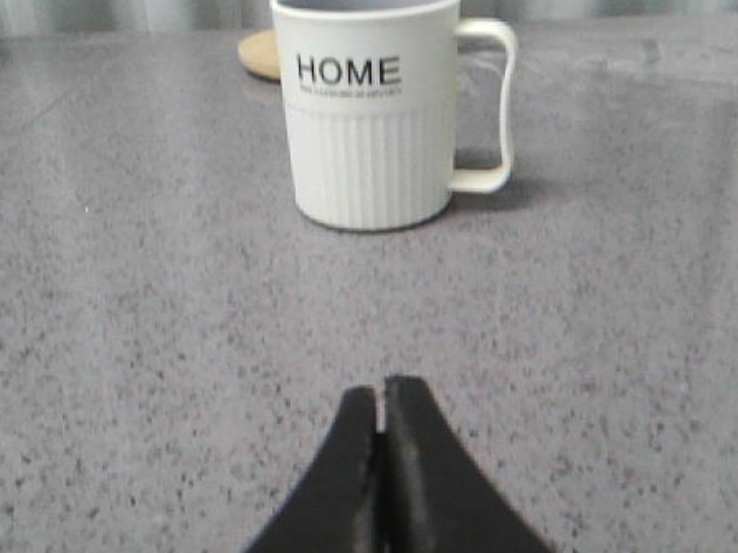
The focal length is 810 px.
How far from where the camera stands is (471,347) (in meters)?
0.29

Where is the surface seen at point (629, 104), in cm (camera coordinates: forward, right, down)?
(51.4, 16.7, -11.0)

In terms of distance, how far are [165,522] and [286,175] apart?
0.24 m

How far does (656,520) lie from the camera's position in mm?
218

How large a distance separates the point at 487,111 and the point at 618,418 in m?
0.30

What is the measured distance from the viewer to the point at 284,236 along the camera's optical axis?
370 millimetres

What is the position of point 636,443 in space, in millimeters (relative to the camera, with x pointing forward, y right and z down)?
(243, 78, 49)

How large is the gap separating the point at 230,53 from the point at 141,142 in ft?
0.71

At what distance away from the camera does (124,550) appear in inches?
8.50

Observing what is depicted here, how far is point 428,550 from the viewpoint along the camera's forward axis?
0.07m

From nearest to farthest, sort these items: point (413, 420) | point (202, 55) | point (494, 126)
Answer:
point (413, 420), point (494, 126), point (202, 55)

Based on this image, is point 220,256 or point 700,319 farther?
point 220,256

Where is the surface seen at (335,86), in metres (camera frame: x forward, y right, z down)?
(0.333, -0.014, -0.079)

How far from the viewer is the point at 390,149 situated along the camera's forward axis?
0.35 m

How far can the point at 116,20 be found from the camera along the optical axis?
0.77 m

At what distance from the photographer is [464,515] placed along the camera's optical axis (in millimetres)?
80

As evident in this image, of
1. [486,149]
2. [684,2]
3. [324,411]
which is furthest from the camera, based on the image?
[684,2]

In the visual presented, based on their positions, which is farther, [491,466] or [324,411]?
[324,411]

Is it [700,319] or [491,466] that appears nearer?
[491,466]

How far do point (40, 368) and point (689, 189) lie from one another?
0.992 ft

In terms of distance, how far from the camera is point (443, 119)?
35.7 cm

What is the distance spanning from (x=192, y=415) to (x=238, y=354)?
1.36 inches

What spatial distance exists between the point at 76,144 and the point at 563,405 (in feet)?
1.15
